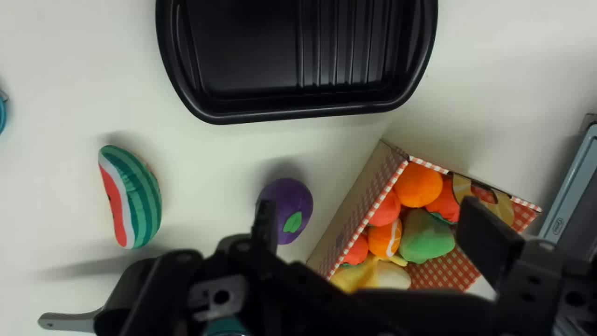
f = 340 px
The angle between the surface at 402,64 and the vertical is 39 deg.
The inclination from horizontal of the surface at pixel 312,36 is 1 deg.
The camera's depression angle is 59 deg.
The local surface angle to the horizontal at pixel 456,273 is 76 deg.
